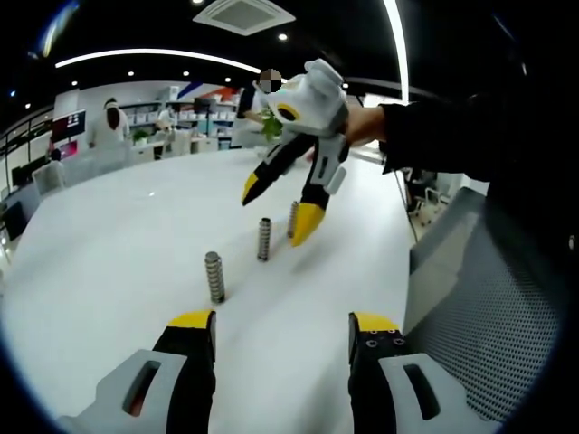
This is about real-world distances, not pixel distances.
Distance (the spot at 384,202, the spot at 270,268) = 482 mm
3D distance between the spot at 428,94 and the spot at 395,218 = 4287 mm
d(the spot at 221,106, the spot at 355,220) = 4486 mm
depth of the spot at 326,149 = 204 mm
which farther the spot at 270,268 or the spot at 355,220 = the spot at 355,220
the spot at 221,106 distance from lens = 3592 mm
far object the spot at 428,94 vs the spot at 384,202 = the spot at 428,94
